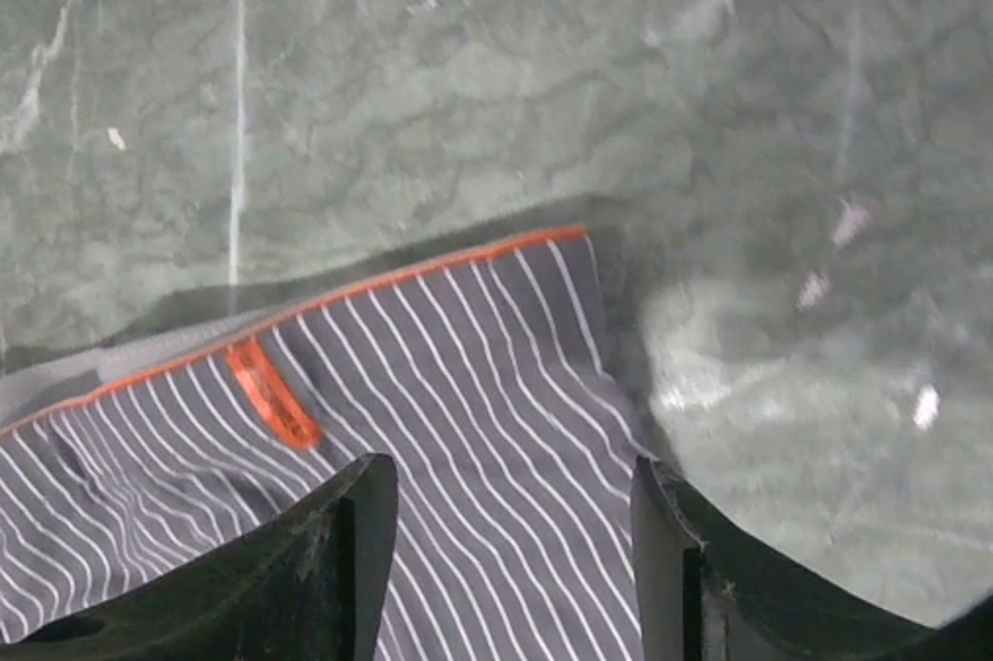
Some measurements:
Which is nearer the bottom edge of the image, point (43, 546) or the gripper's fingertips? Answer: Point (43, 546) is closer to the bottom edge than the gripper's fingertips.
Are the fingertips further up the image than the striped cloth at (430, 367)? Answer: No.
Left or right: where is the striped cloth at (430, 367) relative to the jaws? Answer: Aligning the TCP with the striped cloth requires a shift to the left.
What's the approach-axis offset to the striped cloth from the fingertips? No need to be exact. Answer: Counting only the direction the gripper points, the striped cloth is ahead of the jaw tips by 45 millimetres.
